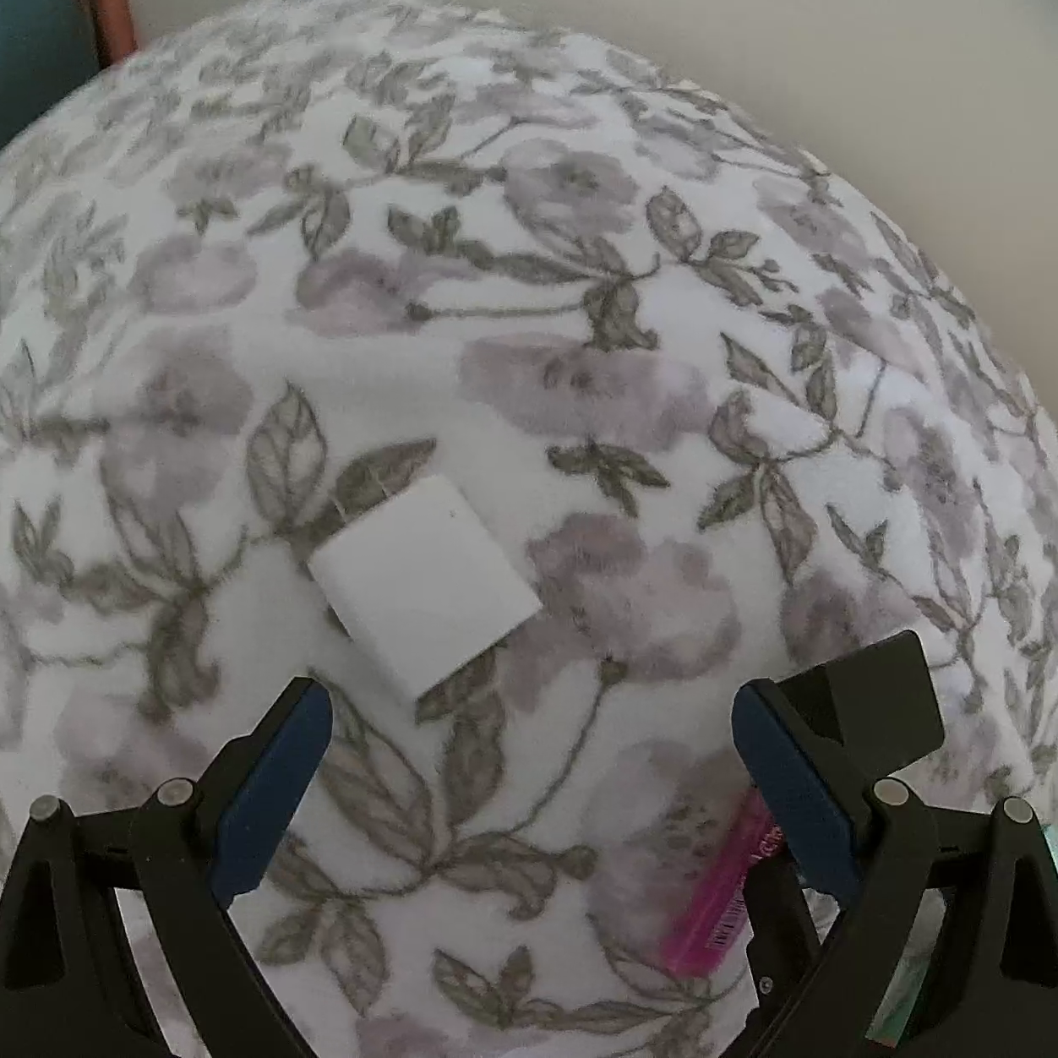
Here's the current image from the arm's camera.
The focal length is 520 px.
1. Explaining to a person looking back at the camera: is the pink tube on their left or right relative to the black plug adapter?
right
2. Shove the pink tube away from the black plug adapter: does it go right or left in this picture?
left
